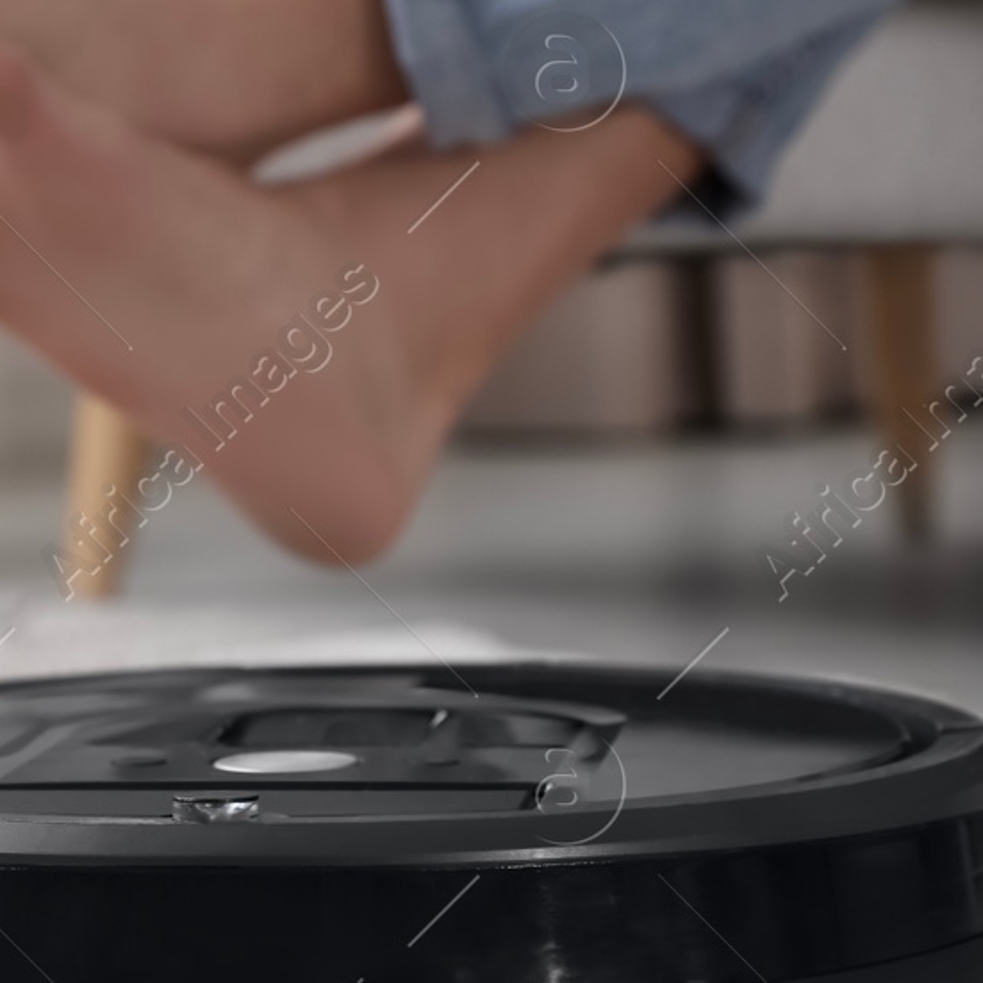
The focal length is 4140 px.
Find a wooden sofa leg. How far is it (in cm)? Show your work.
Position in the image: (901, 368)
Endpoints: (892, 247), (916, 539)
Size in the image = √((916 - 892)² + (539 - 247)²) = 293 px
True size ≈ 16.0 cm
Depth = focal length · true size / size in the image = 4140 · 16.0 / 293 = 226.1 cm
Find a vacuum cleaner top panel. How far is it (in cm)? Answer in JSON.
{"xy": [336, 766], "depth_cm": 102.0}
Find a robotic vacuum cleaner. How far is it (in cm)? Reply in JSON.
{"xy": [332, 903], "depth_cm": 94.7}
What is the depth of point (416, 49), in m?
1.317
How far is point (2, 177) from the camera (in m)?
1.281
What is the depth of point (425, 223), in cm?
136.5
